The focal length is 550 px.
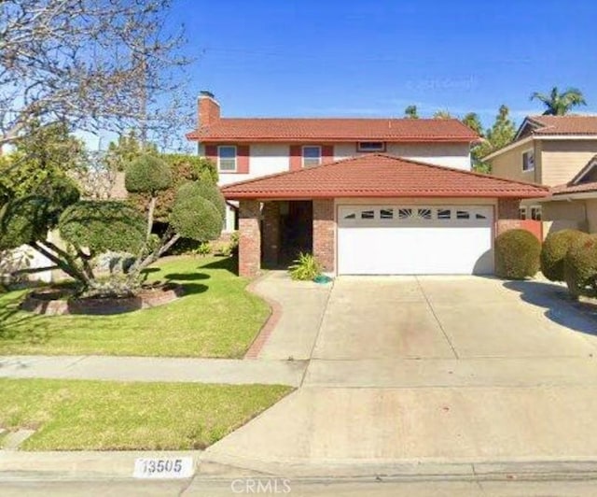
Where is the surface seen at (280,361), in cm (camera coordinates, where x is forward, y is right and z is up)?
(801, -26, -163)

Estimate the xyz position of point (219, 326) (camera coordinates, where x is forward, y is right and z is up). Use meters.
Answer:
(10.06, -1.43, -1.42)

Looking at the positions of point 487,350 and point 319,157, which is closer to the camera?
point 487,350

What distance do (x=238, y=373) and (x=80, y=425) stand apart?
231 centimetres

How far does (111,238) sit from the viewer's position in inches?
431

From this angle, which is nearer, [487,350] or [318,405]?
[318,405]

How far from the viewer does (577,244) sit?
11297mm

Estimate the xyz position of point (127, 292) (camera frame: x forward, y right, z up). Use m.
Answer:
(12.34, -3.82, -0.99)

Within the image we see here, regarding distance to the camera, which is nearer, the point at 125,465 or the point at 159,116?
the point at 125,465

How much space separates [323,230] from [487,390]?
10229mm

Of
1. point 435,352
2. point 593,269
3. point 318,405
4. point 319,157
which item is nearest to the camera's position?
point 318,405

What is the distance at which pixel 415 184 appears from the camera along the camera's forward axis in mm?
16266

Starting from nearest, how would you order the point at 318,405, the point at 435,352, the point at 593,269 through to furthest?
1. the point at 318,405
2. the point at 435,352
3. the point at 593,269

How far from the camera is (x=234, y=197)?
16.6m

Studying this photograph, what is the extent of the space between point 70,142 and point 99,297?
4074 millimetres

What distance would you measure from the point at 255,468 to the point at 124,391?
2465 mm

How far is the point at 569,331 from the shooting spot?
30.9ft

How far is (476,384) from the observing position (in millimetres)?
6789

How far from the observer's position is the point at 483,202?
16.3 metres

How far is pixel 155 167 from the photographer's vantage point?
1290 cm

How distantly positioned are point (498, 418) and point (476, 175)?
39.6 ft

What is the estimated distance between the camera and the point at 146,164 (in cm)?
1283

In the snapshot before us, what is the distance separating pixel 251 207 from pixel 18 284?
723 cm
